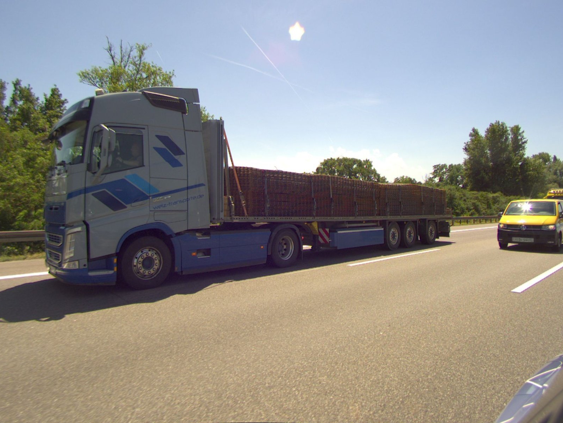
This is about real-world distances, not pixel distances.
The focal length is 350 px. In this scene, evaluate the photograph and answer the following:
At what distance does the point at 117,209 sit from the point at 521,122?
94.3 m

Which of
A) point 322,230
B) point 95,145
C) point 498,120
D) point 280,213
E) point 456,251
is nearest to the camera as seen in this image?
point 95,145

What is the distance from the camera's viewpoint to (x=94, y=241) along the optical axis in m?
6.33

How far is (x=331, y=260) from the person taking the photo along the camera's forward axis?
10097 millimetres

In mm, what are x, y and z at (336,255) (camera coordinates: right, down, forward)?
(1694, 1329, 11066)

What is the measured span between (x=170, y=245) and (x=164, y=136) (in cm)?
205

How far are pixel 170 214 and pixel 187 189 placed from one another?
0.61 m

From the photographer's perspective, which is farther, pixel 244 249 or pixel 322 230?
pixel 322 230

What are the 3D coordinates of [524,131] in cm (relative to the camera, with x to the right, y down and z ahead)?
(5301, -1681, 8036)

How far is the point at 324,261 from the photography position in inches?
394

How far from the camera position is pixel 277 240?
8750 millimetres

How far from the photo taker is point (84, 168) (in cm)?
679

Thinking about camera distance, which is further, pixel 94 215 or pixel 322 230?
pixel 322 230

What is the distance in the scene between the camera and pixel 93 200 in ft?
21.2

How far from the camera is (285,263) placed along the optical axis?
9.24m

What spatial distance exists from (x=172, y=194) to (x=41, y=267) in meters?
4.52

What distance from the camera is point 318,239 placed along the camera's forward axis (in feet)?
36.5

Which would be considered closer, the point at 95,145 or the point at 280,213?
the point at 95,145

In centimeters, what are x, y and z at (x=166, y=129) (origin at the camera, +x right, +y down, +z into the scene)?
(-226, -155, 671)

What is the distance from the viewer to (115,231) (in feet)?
20.9

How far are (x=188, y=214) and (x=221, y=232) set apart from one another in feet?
5.31

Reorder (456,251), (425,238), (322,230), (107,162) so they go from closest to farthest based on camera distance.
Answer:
(107,162), (322,230), (456,251), (425,238)

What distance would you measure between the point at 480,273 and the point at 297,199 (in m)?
4.57
